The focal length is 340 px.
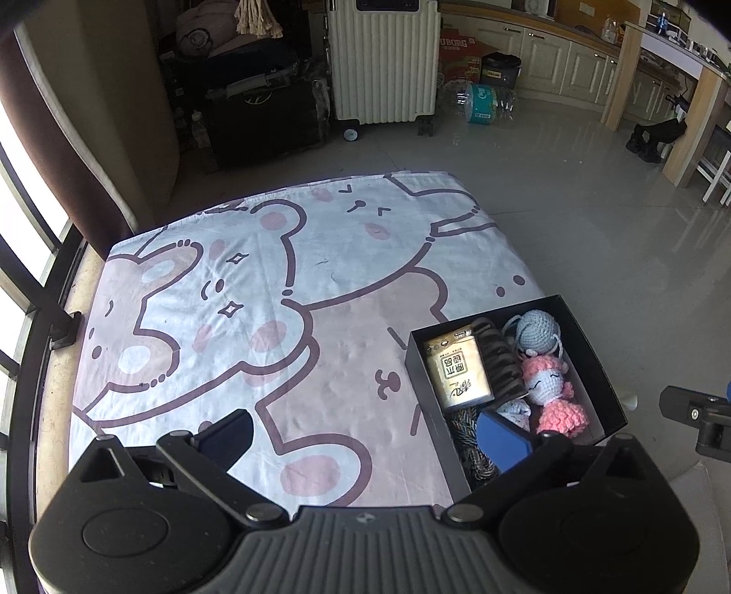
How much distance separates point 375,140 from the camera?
41.01 inches

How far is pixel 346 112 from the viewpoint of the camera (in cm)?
96.9

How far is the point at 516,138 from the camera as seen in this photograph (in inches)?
43.20

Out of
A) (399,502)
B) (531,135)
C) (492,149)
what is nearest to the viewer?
(399,502)

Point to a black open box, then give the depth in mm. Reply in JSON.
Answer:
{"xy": [594, 364], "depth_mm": 321}

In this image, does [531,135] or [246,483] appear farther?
[531,135]

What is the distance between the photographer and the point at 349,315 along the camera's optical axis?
1.425 ft

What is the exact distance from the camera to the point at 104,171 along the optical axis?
1.424 feet

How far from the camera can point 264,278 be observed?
0.475m

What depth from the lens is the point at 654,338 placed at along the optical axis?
0.601 meters

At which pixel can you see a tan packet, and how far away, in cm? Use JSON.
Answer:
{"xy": [459, 370], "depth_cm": 31.3}

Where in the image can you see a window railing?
(32, 329)

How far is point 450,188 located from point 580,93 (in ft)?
6.092

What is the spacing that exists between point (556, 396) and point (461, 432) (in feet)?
0.387

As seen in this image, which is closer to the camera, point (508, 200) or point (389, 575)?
point (389, 575)

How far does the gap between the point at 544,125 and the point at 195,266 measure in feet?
5.195

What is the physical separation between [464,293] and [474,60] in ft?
4.330

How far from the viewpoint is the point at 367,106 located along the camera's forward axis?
958mm

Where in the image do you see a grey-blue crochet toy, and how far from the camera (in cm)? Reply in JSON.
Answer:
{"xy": [539, 327], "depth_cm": 34.3}

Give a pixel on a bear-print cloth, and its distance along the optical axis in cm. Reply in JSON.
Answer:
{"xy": [274, 293], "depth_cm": 45.9}

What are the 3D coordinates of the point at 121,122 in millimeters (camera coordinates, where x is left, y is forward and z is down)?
(527, 492, -458)

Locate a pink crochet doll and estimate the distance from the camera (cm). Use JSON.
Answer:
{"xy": [551, 393], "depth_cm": 32.3}

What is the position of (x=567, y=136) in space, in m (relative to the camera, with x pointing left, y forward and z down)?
(-0.932, 1.164, -0.900)
